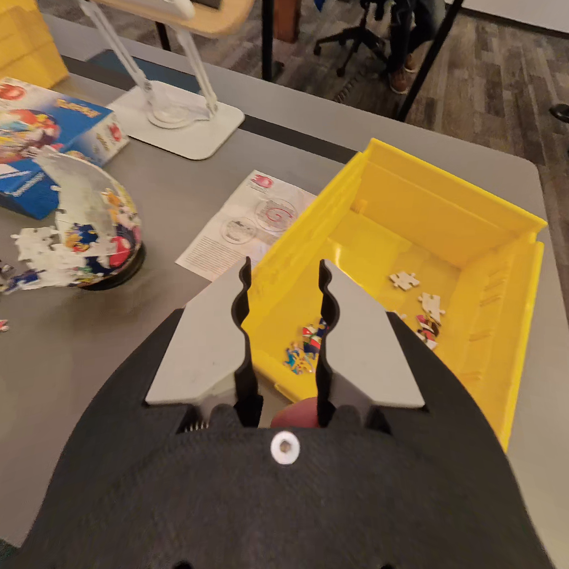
> Which is closer to where the photo was taken from, the spot at (243, 109) or the bin at (431, 234)?
the bin at (431, 234)
> Which is closer to where the photo was taken from, the spot at (491, 53) or the leaflet at (249, 224)?
the leaflet at (249, 224)
> Which is closer to where the photo was taken from, the spot at (377, 62) or the puzzle ball at (92, 234)?
the puzzle ball at (92, 234)
> Which is closer to where the photo was taken from, the spot at (487, 358) or the spot at (98, 186)?
the spot at (487, 358)
